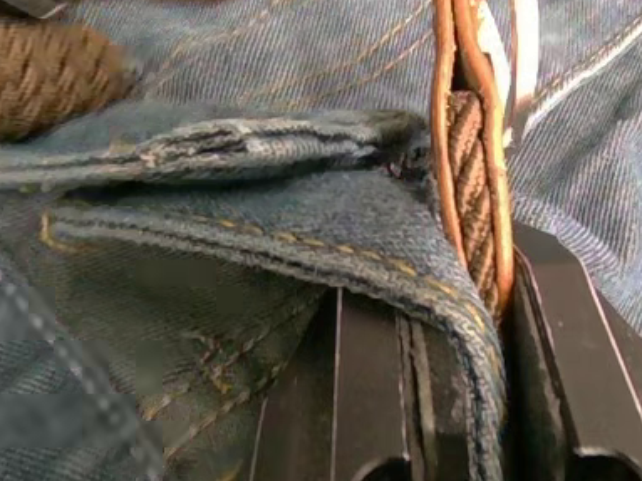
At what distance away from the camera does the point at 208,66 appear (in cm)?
15.3

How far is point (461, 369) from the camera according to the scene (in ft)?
0.21

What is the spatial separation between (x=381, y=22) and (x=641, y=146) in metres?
0.07

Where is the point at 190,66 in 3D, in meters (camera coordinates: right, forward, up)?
(-0.029, 0.153, 0.040)

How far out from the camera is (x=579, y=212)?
124mm

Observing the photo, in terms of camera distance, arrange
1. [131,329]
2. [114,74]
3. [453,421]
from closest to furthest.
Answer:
[453,421] < [131,329] < [114,74]

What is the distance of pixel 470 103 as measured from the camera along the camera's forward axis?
0.07m

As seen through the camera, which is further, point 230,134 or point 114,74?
point 114,74

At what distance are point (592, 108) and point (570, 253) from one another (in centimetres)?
7.7

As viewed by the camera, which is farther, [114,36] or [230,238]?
[114,36]

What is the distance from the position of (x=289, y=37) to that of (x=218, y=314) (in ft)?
0.25

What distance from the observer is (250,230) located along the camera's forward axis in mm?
81

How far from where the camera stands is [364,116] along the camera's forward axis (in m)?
0.09

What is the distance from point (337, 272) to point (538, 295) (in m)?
0.02

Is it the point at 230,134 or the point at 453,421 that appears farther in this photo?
the point at 230,134

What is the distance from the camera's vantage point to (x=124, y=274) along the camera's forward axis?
0.12 meters

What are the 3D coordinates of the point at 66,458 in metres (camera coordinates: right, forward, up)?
(-0.040, 0.111, -0.034)

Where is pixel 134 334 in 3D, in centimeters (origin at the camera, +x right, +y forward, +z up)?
(-3.1, 11.6, -1.5)

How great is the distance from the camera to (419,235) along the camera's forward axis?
0.07m

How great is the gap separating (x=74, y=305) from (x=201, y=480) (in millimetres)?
38

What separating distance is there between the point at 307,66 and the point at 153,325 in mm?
71

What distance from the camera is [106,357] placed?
0.378 feet

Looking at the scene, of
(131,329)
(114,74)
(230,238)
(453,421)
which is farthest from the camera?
(114,74)
